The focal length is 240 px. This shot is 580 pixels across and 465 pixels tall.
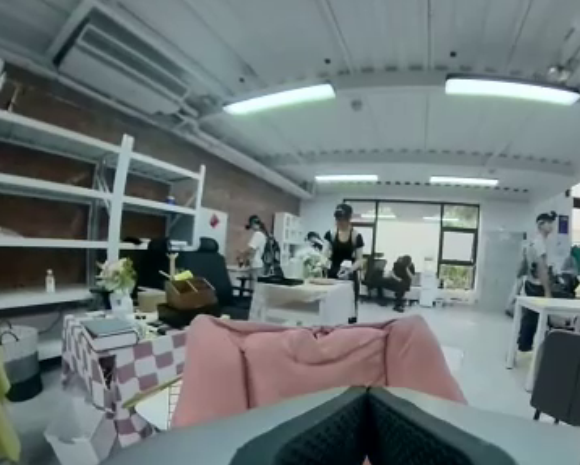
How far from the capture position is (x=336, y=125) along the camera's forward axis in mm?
3459

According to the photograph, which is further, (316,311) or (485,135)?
(485,135)

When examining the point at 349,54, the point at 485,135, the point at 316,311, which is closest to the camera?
the point at 316,311

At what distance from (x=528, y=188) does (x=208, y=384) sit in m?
6.164

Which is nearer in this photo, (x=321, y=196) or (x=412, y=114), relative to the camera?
(x=412, y=114)

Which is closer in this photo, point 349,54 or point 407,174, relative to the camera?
point 349,54

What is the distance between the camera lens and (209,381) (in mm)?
447

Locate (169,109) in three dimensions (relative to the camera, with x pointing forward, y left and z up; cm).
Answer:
(276.3, 142.4, 140.6)

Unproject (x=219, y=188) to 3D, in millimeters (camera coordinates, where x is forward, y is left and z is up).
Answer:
(4144, 1149, 712)

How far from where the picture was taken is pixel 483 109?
2.198 m

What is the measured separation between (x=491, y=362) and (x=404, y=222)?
3445 millimetres

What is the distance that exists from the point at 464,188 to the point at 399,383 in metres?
5.193

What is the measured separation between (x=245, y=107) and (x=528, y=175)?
4.641m

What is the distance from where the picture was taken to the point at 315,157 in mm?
4523

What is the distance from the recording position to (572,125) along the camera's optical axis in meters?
1.664

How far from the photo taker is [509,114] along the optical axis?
208.0cm

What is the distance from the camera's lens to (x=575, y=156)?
7.072 feet

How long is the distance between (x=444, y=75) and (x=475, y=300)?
172.69 inches

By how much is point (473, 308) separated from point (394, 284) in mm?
1846

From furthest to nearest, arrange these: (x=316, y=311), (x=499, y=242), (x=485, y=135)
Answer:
1. (x=499, y=242)
2. (x=485, y=135)
3. (x=316, y=311)

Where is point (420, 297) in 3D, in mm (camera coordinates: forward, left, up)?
(4690, -2792, -1393)

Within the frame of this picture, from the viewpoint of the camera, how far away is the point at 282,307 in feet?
5.811

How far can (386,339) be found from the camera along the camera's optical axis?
1.918 ft
